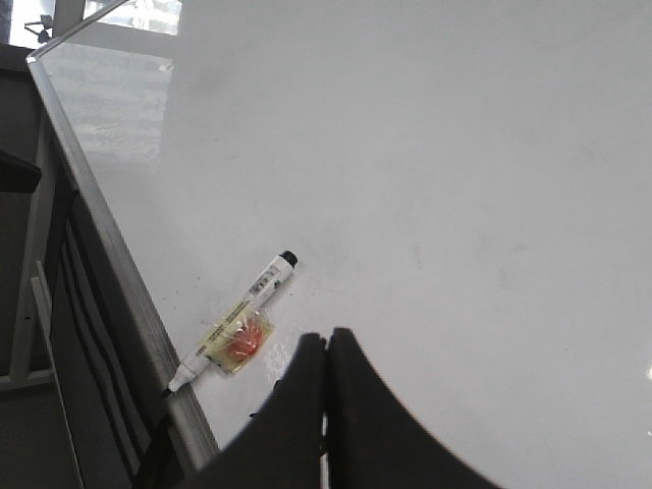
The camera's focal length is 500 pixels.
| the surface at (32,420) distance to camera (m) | 1.23 |
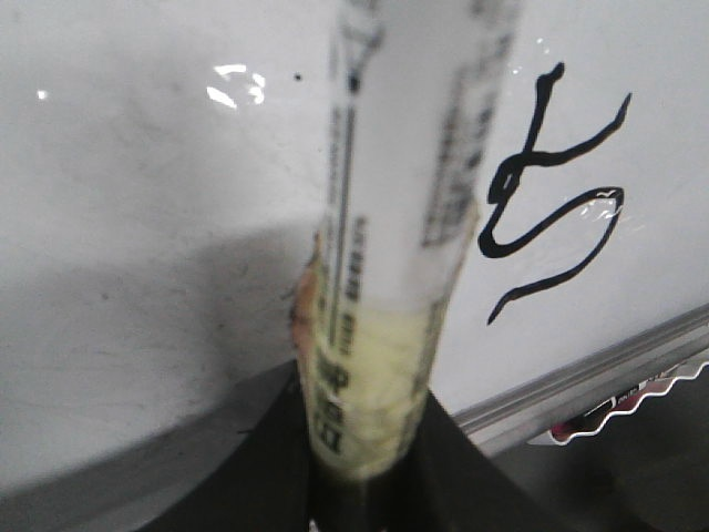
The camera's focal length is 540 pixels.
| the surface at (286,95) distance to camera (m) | 0.10 |
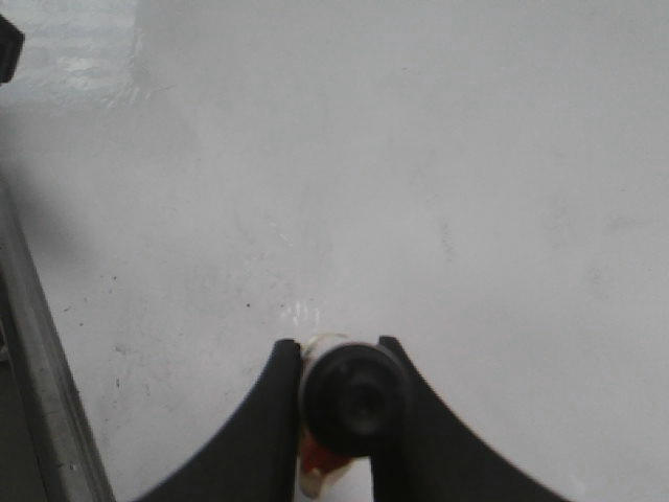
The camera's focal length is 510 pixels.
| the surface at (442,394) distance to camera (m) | 0.20 |
